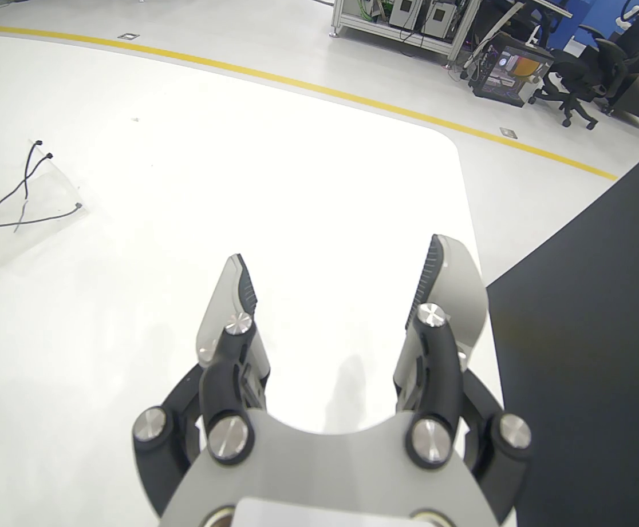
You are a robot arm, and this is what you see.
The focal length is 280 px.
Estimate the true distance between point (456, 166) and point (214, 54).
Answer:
233.8 centimetres
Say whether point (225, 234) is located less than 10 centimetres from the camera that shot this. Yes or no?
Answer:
no
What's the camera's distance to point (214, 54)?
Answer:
197.5 centimetres
